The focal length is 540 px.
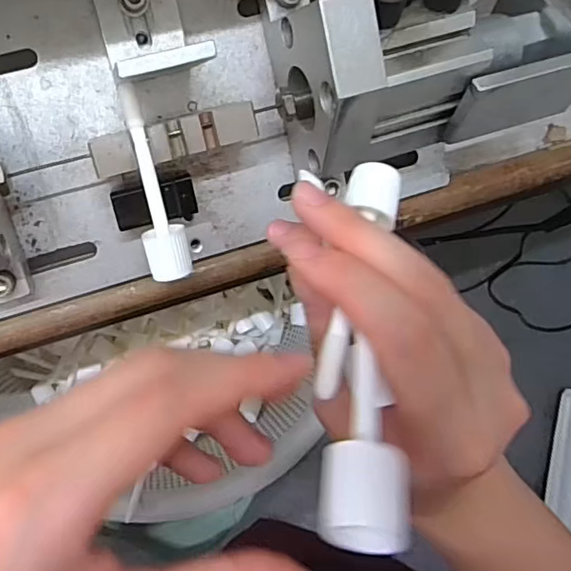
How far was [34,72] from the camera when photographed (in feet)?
0.705

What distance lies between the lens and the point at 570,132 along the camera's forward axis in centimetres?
33.6

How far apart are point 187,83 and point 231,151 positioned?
1.51 inches

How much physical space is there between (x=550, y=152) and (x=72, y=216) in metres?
0.266

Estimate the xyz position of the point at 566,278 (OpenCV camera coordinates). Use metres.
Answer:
(0.589, -0.032, 1.276)

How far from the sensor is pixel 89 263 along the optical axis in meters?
0.250

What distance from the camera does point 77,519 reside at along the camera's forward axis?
5.00 inches

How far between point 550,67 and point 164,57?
15.0cm

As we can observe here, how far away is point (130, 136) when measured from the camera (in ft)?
0.682

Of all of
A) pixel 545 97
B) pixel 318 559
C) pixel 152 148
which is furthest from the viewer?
pixel 318 559

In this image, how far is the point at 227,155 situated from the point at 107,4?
0.086 meters

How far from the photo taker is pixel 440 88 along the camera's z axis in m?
0.219

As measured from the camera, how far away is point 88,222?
0.799 ft

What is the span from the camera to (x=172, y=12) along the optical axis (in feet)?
0.724

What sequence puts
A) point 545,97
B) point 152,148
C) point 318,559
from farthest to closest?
1. point 318,559
2. point 545,97
3. point 152,148

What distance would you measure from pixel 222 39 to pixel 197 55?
0.211 feet

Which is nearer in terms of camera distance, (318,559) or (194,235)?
(194,235)

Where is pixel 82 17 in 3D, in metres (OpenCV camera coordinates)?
(-0.089, -0.118, 0.214)

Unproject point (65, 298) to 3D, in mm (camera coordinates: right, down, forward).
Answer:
(-107, 4, 251)

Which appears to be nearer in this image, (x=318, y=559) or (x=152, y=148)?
(x=152, y=148)

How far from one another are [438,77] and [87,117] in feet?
0.489

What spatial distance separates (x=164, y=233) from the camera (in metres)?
0.225

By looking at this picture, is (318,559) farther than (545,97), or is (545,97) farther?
(318,559)
